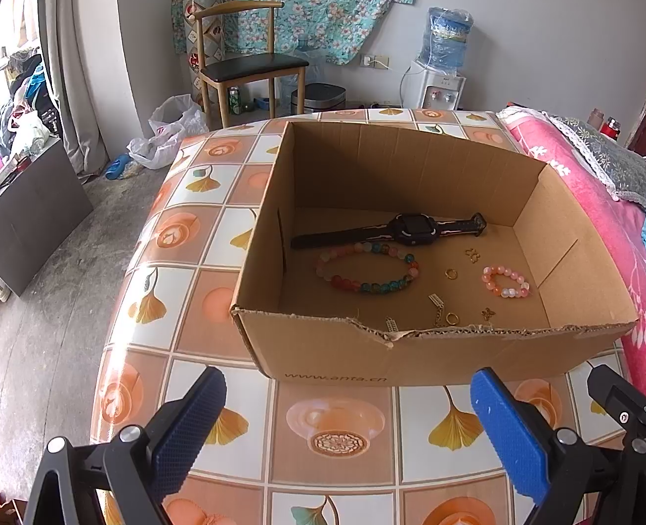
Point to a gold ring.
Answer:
(452, 273)

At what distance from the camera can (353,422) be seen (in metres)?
0.21

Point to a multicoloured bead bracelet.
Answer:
(369, 284)

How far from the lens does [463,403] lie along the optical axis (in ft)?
0.71

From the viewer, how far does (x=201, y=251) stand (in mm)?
316

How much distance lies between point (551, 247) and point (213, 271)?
36.7 centimetres

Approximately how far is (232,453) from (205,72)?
1355 mm

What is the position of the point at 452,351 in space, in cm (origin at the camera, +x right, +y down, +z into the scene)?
(7.7, 5.2, 16.2)

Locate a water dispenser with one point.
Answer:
(439, 84)

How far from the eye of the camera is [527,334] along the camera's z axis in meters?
0.14

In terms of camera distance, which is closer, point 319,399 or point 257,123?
point 319,399

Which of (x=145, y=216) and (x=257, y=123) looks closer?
(x=257, y=123)

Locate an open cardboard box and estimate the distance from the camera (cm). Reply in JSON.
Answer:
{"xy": [325, 356], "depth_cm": 17.8}

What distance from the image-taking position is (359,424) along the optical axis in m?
0.21

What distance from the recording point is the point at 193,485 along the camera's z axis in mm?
168

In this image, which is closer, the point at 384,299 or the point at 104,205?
the point at 384,299

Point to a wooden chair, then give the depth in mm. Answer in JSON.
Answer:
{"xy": [246, 69], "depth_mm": 1015}

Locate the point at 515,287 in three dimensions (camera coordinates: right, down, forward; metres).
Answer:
(0.213, 0.025, 0.288)

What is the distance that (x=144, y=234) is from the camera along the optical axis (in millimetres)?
359

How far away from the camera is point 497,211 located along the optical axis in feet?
1.11

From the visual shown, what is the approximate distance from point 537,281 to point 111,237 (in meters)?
1.29

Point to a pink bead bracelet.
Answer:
(505, 282)

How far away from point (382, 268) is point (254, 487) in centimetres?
22.9
